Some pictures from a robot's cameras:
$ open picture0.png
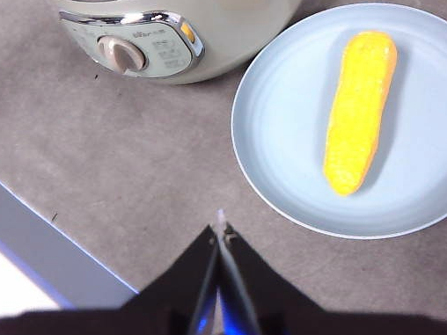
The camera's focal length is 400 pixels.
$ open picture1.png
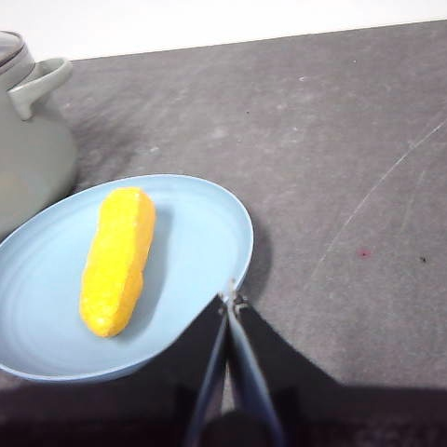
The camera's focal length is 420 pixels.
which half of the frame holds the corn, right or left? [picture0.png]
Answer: right
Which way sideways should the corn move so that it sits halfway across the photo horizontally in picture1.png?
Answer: right
